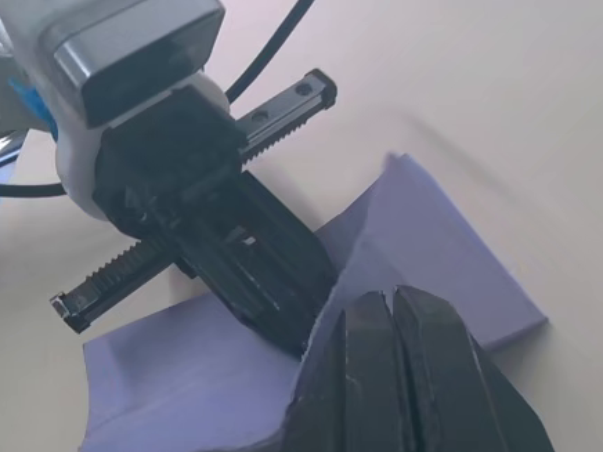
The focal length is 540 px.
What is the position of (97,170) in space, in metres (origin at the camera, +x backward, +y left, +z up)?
(-0.175, 0.063, 0.017)

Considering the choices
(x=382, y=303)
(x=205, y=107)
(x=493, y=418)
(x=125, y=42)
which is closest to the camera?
(x=493, y=418)

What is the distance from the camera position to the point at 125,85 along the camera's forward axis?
0.466 feet

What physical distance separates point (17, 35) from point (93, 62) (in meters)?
0.016

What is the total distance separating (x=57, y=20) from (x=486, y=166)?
0.532 feet

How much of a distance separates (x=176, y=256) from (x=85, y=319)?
1.34 inches

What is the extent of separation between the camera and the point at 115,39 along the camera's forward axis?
0.124 m

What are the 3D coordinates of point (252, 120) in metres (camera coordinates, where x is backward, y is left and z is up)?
(-0.191, 0.017, 0.036)

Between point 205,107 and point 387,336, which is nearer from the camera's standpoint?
point 387,336

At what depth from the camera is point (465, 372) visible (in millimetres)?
66

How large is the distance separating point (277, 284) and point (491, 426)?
0.099 meters

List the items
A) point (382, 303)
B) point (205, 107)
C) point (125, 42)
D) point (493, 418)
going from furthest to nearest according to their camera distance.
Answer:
point (205, 107) > point (125, 42) > point (382, 303) > point (493, 418)

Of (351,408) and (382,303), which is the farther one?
(382,303)

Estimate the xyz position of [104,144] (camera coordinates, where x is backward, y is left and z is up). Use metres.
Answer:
(-0.164, 0.057, 0.024)

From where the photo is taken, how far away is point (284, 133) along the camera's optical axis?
0.193 meters

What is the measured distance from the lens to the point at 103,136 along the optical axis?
0.163 metres

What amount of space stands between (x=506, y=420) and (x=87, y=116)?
12.8cm

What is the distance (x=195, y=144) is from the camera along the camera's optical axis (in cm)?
16.8

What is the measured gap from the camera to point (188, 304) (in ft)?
0.683

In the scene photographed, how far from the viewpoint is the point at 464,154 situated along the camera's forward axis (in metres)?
0.230

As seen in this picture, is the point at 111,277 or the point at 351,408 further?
the point at 111,277

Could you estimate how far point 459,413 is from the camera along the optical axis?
60mm

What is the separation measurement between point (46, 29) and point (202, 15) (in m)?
0.034
